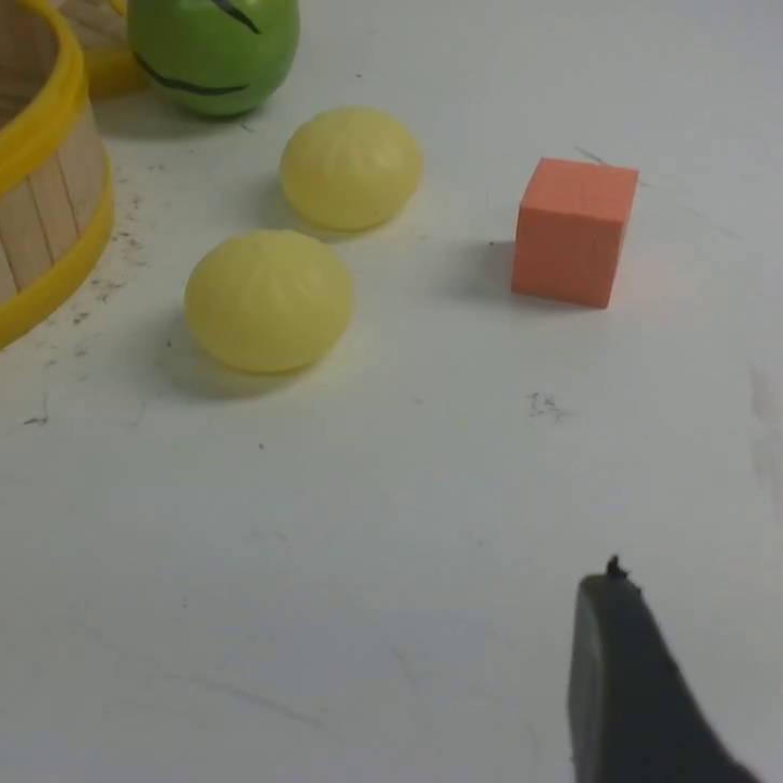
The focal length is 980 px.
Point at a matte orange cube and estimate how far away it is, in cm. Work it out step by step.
Position in the image: (579, 197)
Opposite edges: (558, 301), (585, 163)
Apparent span = sqrt((585 - 558)^2 + (301 - 163)^2) = 141 px
Real span ≈ 4.8 cm
Distance from the camera = focal length * real span / apparent span = 980 * 4.8 / 141 = 33.4 cm
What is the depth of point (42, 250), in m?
0.340
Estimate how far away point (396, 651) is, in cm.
24.6
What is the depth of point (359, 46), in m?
0.510
